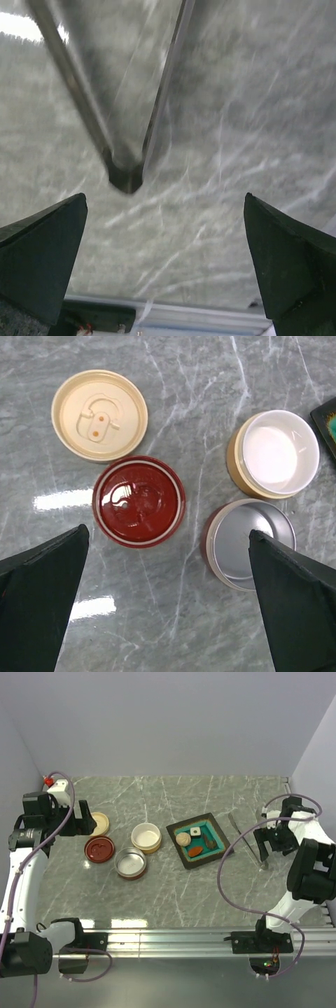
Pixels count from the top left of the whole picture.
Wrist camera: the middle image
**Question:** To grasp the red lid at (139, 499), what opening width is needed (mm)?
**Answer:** 118

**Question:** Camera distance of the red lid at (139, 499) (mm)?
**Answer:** 366

